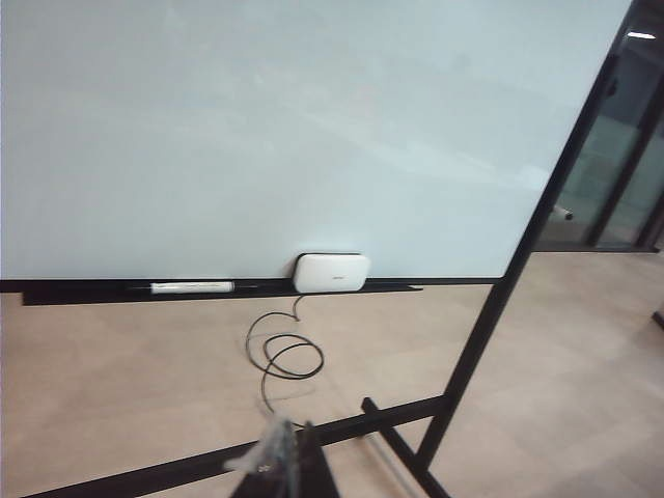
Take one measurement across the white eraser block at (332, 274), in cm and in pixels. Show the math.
Physical size ≈ 6.2 cm
Endpoints: (332, 254), (332, 292)
Apparent size = 292 − 254 = 38 px
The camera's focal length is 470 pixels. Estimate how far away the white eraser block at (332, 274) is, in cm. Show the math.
Distance = focal length × physical size / apparent size = 470 × 6.2 / 38 = 76.7 cm
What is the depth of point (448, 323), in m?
2.343
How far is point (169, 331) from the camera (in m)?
1.669
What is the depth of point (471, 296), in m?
2.758
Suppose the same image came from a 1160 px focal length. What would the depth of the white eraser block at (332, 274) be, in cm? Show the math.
Distance = focal length × physical size / apparent size = 1160 × 6.2 / 38 = 189.3 cm
